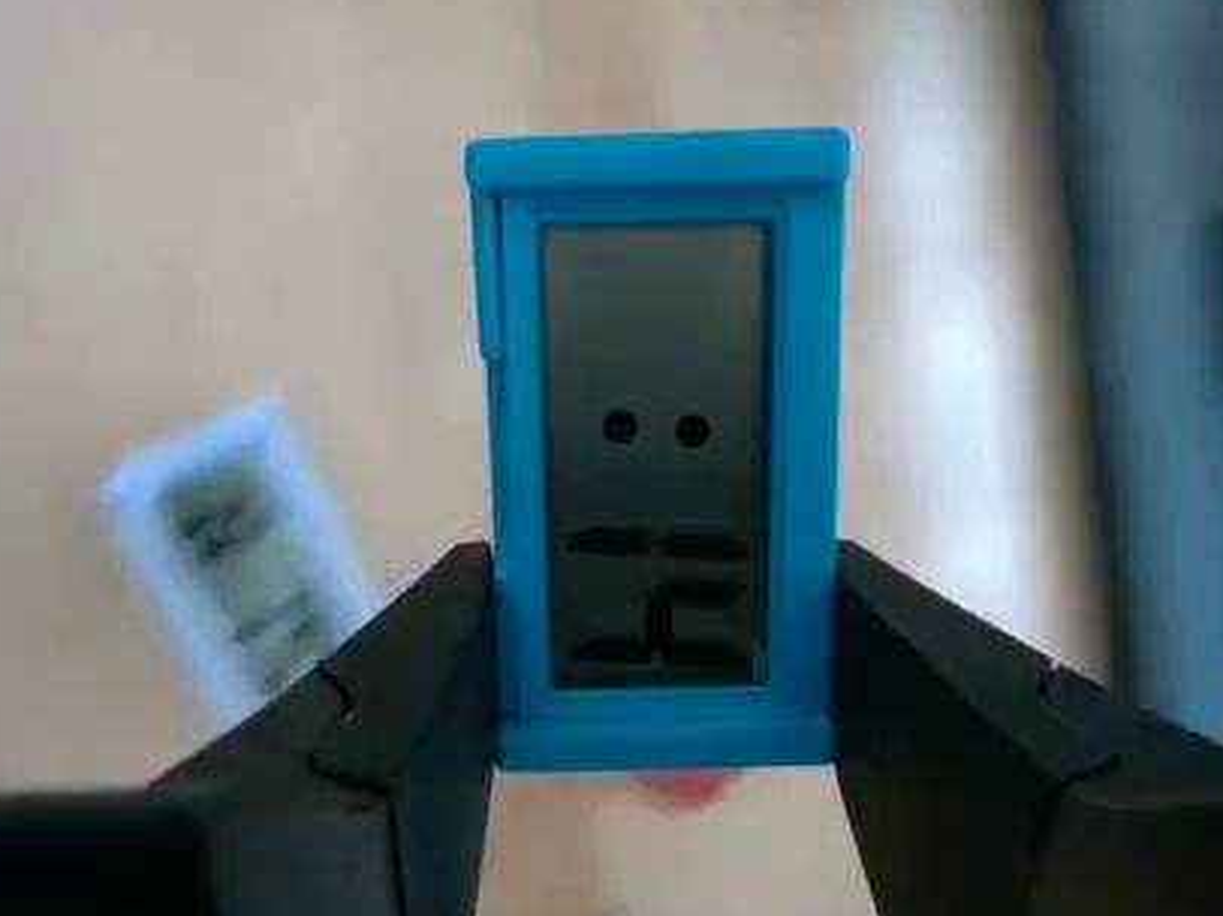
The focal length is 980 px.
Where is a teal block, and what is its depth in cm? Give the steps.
Location: (658, 444)
Endpoints: (658, 135), (681, 770)
Apparent span = √((681 − 658)² + (770 − 135)²) = 635 px
True span ≈ 5.9 cm
Distance from the camera = focal length × true span ÷ apparent span = 980 × 5.9 ÷ 635 = 9.1 cm
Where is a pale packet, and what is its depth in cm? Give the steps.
Location: (233, 564)
Endpoints: (148, 606), (337, 506)
Apparent span = √((337 − 148)² + (606 − 506)²) = 214 px
True span ≈ 4.2 cm
Distance from the camera = focal length × true span ÷ apparent span = 980 × 4.2 ÷ 214 = 19.2 cm
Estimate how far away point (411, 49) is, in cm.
23.5
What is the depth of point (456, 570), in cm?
9.7
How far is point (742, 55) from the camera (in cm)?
30.4
